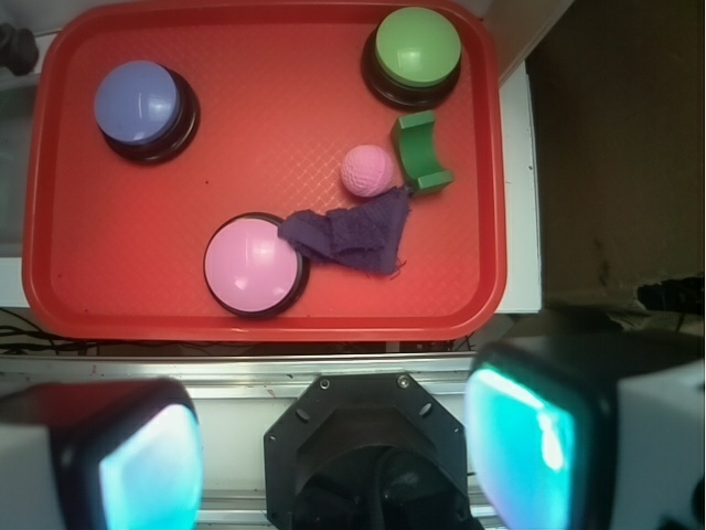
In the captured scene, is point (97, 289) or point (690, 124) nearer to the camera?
point (690, 124)

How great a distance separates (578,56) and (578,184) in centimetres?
11.7

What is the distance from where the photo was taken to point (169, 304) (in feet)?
0.999

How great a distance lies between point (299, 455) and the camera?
0.246 meters

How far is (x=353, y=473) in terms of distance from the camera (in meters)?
0.196

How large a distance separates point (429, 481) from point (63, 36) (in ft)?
1.537

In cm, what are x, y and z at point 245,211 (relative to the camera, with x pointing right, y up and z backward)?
(-7.7, 5.0, -31.1)

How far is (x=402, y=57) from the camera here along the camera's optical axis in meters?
0.290

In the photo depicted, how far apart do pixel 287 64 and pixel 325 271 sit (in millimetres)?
190

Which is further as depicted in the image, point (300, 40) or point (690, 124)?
point (300, 40)

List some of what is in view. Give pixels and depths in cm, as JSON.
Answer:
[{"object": "red tray", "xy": [254, 330], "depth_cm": 29.4}, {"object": "pink button", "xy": [254, 264], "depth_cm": 28.2}, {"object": "dark purple cloth", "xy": [353, 234], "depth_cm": 28.0}, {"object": "lavender-blue button", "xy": [139, 102], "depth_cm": 28.7}, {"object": "green button", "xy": [414, 50], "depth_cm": 29.0}, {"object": "pink golf ball", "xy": [368, 170], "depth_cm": 27.8}]

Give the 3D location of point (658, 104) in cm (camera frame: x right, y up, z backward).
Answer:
(23.9, 12.3, -24.2)

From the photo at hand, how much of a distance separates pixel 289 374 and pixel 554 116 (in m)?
0.355

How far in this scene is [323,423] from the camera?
0.260 metres

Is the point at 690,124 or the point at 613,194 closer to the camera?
the point at 690,124

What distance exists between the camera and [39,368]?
0.298 m

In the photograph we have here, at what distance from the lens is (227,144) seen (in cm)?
31.5

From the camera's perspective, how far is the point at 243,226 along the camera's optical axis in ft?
0.930
